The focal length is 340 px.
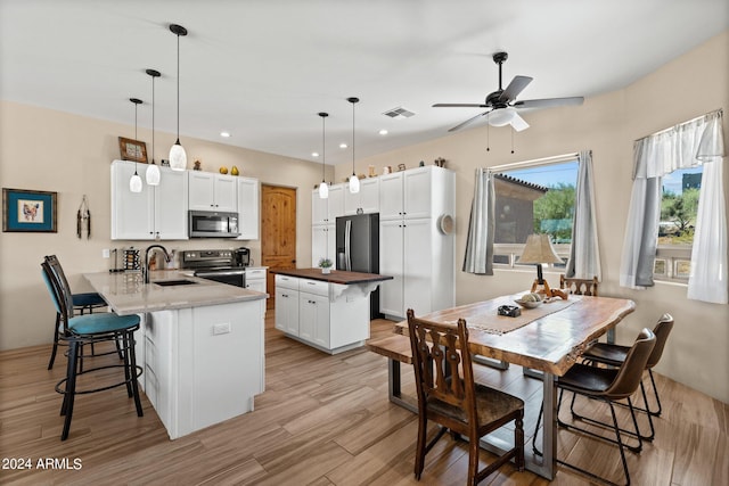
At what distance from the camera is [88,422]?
237 centimetres

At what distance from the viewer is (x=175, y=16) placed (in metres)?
2.43

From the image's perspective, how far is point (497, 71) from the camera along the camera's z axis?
126 inches

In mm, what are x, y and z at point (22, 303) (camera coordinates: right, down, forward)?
(-4056, 715, 3994)

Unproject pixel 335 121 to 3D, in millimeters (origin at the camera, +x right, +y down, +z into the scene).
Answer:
(-394, -1654, 4574)

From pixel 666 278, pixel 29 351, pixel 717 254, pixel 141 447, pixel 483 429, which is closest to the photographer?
pixel 483 429

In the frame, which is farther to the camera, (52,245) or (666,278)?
(52,245)

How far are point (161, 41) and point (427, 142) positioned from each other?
3.86 metres

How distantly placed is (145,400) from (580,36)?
4.51 m

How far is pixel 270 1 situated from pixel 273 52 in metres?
0.64

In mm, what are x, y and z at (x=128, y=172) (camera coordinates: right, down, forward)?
(-3112, -930, 4438)

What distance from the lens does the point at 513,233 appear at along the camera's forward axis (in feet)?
15.5

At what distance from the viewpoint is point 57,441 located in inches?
85.0

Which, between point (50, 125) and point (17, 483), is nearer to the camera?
point (17, 483)

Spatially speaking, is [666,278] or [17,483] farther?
[666,278]

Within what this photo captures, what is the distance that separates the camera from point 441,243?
16.3 feet

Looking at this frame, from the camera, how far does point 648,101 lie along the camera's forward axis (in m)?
3.27

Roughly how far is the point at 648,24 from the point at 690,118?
0.95 m

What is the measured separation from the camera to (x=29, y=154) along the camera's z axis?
158 inches

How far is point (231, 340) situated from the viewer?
2443 millimetres

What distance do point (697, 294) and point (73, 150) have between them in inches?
268

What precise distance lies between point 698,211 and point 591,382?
196cm

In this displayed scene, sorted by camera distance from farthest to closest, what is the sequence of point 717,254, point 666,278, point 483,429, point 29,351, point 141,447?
point 29,351
point 666,278
point 717,254
point 141,447
point 483,429
